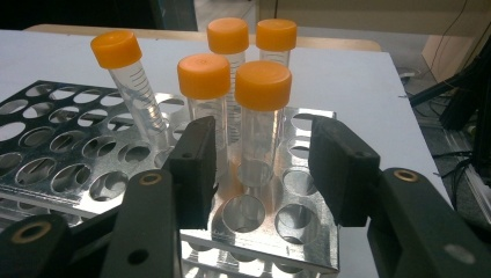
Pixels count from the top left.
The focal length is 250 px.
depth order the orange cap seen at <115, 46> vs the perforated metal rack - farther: the perforated metal rack
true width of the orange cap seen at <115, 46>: 0.8 in
